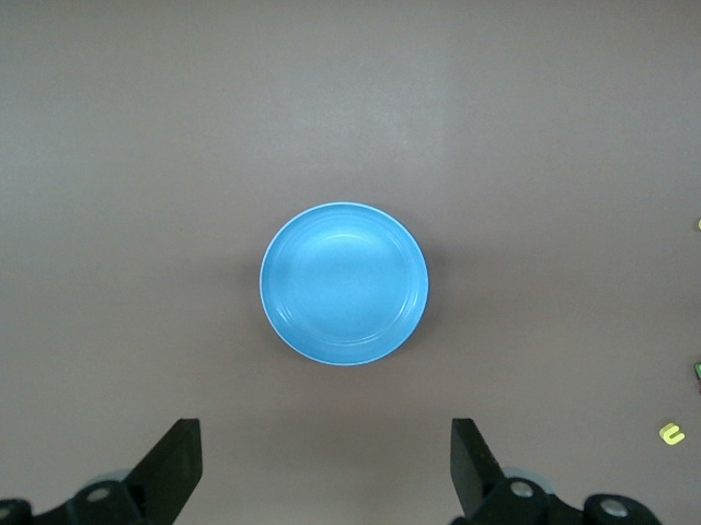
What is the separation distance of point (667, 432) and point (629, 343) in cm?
13.6

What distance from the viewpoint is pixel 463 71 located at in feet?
1.569

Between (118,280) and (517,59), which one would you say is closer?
(517,59)

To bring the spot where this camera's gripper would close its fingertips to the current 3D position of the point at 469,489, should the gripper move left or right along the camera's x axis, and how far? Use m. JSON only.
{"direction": "right", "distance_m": 0.045}

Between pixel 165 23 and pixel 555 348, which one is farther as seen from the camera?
pixel 555 348

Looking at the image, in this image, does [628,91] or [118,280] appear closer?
[628,91]

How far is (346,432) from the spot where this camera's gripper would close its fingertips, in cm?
42.8

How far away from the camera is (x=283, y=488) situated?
0.579 m

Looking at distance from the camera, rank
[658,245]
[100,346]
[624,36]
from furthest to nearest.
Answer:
[100,346] > [658,245] > [624,36]

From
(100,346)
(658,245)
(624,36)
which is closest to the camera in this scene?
(624,36)

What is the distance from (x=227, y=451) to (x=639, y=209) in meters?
0.606

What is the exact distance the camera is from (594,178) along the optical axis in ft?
1.629

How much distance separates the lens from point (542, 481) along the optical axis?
569 millimetres

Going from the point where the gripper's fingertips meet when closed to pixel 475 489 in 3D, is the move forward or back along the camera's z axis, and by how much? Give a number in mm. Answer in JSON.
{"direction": "back", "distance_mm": 46}

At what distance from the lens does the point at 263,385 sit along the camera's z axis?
552mm

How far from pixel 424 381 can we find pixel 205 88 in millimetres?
445

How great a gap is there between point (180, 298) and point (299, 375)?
0.592 ft

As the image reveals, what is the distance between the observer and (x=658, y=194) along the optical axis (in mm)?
498

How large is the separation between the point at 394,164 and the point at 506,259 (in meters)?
0.178

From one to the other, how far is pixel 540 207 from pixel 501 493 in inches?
18.11

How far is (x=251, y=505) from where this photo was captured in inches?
23.06

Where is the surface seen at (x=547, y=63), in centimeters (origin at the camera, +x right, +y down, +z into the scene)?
(21.8, -23.0, 47.5)

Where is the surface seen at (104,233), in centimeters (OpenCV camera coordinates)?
(-30.7, -4.2, 51.9)

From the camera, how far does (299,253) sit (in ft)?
1.686

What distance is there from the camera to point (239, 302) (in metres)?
0.532

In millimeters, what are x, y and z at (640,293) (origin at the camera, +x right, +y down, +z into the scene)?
(354, 33, 521)

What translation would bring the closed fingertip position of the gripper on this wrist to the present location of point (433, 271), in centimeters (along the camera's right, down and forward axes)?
(10.7, -5.7, 35.6)
